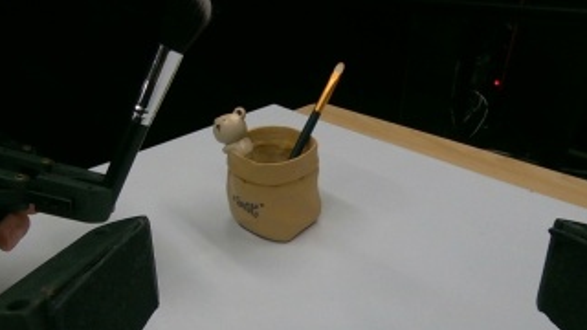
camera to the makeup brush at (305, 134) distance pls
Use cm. 32.9 centimeters
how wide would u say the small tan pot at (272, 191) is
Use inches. 2.9 inches
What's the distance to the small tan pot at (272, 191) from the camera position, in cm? 31.5 centimeters
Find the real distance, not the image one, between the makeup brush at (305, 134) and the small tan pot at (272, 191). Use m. 0.056 meters
